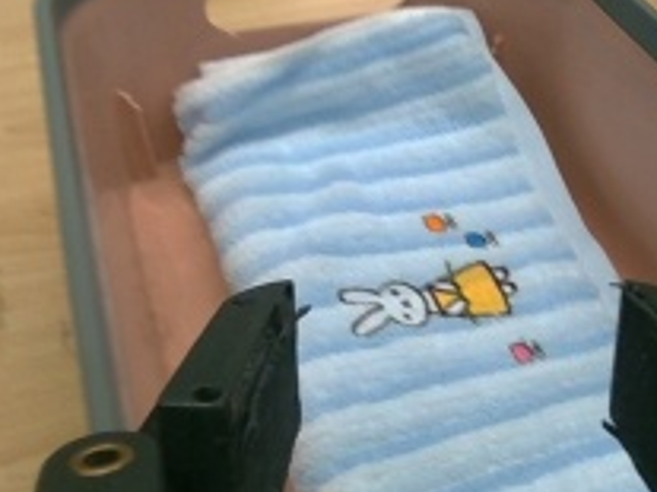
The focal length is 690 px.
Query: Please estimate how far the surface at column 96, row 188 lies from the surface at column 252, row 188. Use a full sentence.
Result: The surface at column 96, row 188 and the surface at column 252, row 188 sit about 6.8cm from each other.
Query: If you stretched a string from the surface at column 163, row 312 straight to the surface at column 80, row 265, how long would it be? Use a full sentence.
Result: The straight-line distance between the surface at column 163, row 312 and the surface at column 80, row 265 is 10.0cm.
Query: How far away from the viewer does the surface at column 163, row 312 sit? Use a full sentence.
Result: The range from the camera to the surface at column 163, row 312 is 25.0cm.
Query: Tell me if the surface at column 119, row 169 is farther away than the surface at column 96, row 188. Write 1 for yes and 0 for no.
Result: 1
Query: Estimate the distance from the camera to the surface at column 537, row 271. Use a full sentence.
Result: The distance between the camera and the surface at column 537, row 271 comes out to 23.9cm.
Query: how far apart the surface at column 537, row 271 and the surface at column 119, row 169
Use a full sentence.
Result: The surface at column 537, row 271 and the surface at column 119, row 169 are 16.2cm apart.
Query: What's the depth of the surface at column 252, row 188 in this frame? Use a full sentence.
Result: Measured from the camera, the surface at column 252, row 188 is 25.9cm away.
